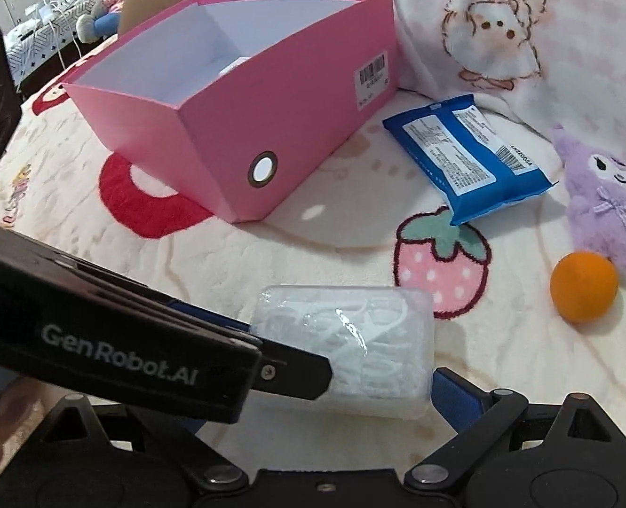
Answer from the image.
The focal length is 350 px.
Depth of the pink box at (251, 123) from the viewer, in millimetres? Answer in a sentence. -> The distance between the camera and the pink box at (251, 123) comes out to 198 mm.
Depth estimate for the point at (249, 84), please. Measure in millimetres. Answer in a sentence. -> Looking through the camera, the point at (249, 84) is about 180 mm away.
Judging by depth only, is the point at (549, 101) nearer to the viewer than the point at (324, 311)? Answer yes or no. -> No
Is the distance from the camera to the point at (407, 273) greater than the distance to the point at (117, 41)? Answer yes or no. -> No
